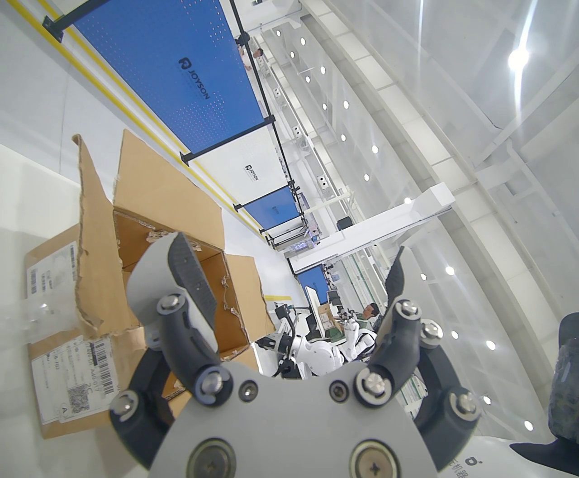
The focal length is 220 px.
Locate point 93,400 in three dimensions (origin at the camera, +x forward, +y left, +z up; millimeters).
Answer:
(194, 199, -159)

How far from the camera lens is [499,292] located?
5196mm

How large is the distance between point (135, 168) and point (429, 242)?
7.706 m

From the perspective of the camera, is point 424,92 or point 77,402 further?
point 424,92

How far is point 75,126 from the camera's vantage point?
45.70 inches

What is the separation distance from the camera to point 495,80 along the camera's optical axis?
3.951 meters

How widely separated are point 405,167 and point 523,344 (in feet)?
18.232

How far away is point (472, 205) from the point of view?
5.132 meters

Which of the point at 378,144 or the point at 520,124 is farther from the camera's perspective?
the point at 378,144

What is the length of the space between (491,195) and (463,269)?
7.237ft

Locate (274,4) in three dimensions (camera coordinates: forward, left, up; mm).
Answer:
(6608, 701, 7714)

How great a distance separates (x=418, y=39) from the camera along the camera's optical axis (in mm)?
4968

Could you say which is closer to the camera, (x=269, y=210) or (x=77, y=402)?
(x=77, y=402)

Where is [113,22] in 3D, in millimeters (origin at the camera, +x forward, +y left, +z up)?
(1278, 1223, 1447)

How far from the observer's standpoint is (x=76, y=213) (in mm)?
367

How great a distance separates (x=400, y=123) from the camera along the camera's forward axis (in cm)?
582.4

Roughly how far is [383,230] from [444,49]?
4.499 meters

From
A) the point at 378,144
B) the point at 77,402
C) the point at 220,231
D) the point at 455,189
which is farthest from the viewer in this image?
the point at 378,144

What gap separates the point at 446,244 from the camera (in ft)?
20.639

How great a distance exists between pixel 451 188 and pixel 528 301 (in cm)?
310.8

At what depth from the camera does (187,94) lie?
187.2 centimetres

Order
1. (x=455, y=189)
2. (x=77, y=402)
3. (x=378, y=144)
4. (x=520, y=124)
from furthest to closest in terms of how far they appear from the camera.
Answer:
(x=378, y=144)
(x=455, y=189)
(x=520, y=124)
(x=77, y=402)

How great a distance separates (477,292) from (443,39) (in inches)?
250.50
